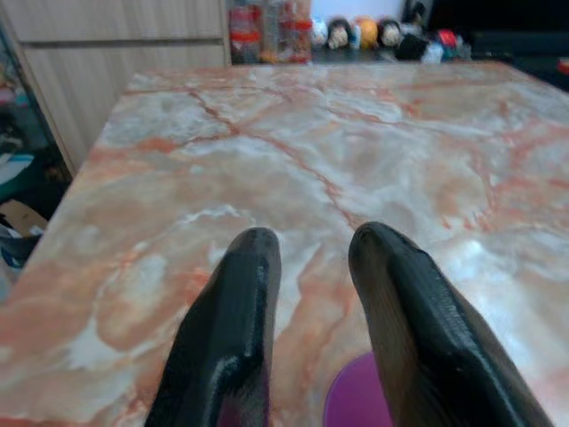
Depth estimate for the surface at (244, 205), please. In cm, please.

41.8 cm

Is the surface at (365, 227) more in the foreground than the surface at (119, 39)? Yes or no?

Yes

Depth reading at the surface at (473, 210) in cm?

41.8 cm

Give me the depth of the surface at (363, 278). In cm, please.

9.5 cm

